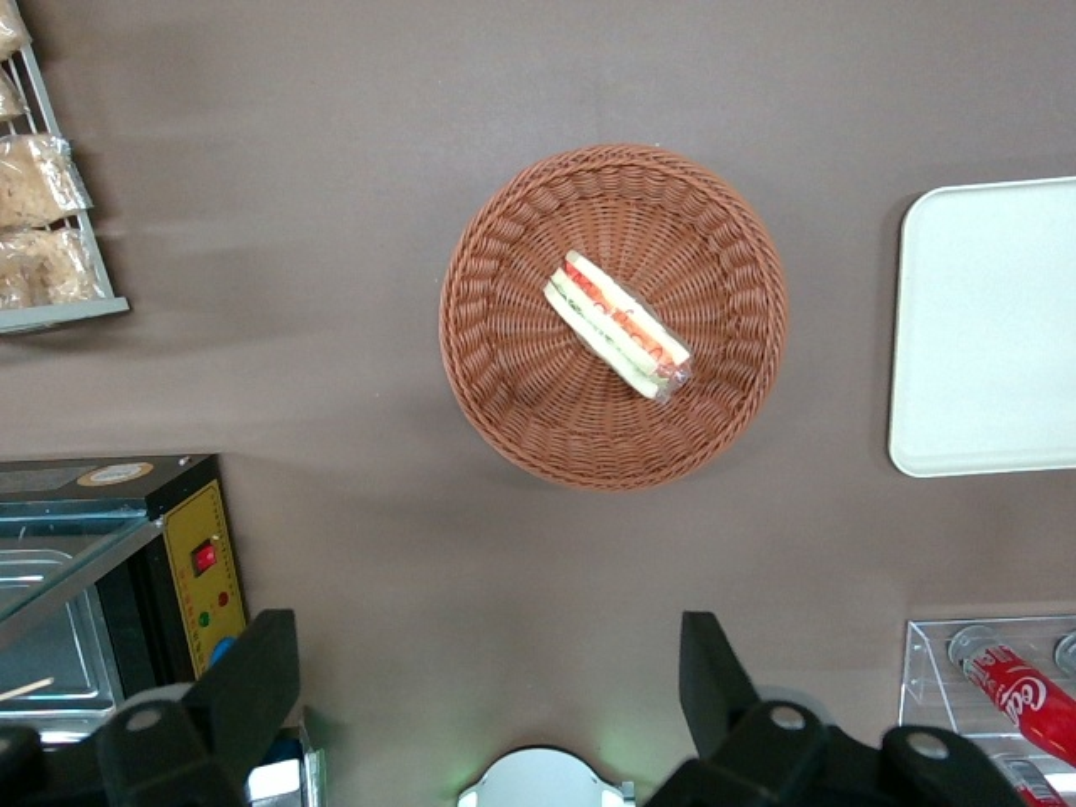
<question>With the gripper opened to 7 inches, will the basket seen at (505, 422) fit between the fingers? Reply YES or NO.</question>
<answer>NO</answer>
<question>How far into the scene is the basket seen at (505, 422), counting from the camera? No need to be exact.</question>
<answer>Approx. 59 centimetres</answer>
